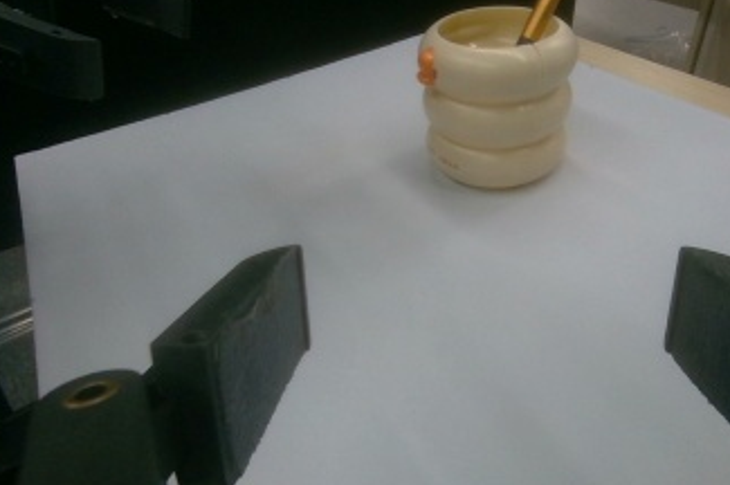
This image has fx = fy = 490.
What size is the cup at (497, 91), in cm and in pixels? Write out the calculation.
Actual size ~ 13.1 cm
Edge pixels: (497, 7), (497, 187)
Size in the image = 187 - 7 = 180 px
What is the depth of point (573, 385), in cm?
23.0
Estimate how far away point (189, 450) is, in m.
0.068
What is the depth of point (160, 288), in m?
0.293
